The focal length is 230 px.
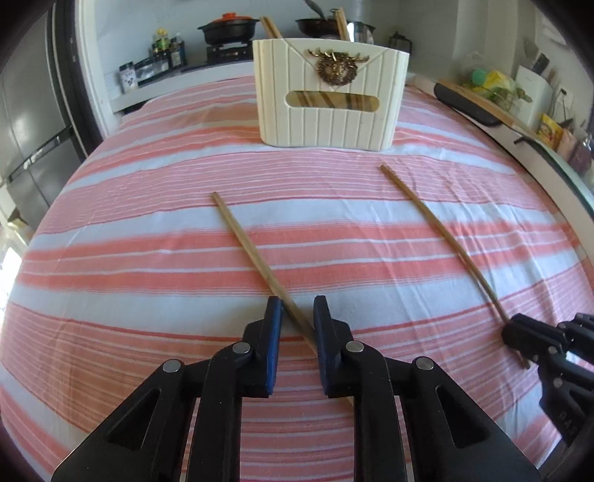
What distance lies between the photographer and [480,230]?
0.540ft

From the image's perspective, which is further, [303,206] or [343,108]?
[343,108]

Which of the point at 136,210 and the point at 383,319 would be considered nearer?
the point at 383,319

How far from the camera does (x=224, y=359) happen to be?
0.230 feet

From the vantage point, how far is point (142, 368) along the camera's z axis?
0.10m

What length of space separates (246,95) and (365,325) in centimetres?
45.7

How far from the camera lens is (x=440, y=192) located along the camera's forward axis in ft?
0.64

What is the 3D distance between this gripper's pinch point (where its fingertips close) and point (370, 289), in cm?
4.6

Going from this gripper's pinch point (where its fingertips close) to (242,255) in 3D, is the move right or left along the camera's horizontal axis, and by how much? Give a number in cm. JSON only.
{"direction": "left", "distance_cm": 3.4}

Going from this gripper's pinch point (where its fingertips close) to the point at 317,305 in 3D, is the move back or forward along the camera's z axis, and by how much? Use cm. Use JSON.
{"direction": "back", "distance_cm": 2.0}

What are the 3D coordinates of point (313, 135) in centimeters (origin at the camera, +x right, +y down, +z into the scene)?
(1.9, -11.8, 22.6)

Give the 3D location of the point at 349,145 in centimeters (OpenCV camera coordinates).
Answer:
(6.1, -11.1, 23.4)

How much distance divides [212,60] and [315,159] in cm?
79.7

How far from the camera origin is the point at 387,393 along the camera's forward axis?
5.3 cm

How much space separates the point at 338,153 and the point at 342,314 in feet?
0.57

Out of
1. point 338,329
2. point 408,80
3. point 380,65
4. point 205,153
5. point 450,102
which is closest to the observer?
point 338,329

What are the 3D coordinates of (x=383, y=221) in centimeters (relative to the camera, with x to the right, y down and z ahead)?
(6.9, -1.8, 16.8)

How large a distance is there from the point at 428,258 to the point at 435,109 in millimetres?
483

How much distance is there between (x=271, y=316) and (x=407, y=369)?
0.205 feet

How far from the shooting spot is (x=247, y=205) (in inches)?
7.00

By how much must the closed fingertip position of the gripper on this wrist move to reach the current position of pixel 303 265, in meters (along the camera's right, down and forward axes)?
(0.005, -0.022, 0.013)

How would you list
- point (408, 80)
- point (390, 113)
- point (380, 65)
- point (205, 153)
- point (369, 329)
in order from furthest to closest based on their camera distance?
point (408, 80) > point (205, 153) > point (390, 113) > point (380, 65) > point (369, 329)

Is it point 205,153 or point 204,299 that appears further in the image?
point 205,153

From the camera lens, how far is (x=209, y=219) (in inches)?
6.66

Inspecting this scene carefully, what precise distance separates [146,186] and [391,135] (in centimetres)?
27.8

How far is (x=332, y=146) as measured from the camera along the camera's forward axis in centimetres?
23.6

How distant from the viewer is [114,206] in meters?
0.18
